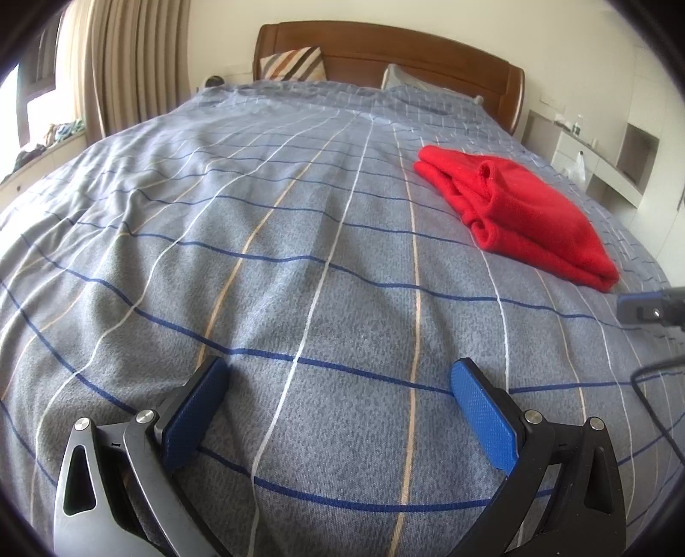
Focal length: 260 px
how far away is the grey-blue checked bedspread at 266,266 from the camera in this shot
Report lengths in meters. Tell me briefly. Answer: 0.128 m or so.
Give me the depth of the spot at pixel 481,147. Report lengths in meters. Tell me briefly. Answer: About 0.531 m from the camera.
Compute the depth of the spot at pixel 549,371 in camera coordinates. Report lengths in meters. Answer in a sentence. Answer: I'd say 0.095 m.
